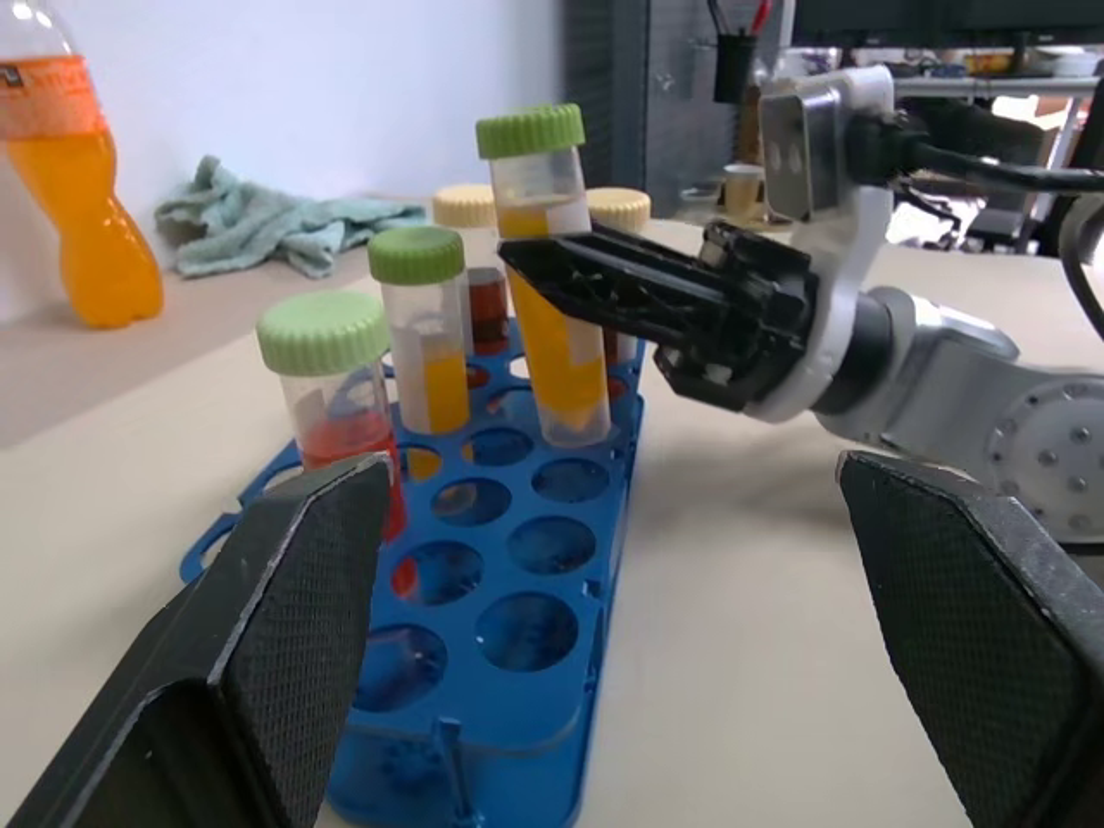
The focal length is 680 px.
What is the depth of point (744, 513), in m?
0.291
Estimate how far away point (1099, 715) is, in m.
0.056
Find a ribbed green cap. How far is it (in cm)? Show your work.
Position in the image: (411, 257)
Edge pixels: (370, 260), (463, 252)
Span in pixels = sqrt((463 - 370)**2 + (260 - 252)**2) = 93 px
Real span ~ 3.3 cm
Distance = focal length * real span / span in pixels = 680 * 3.3 / 93 = 24.1 cm
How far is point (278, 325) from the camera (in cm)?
18.1
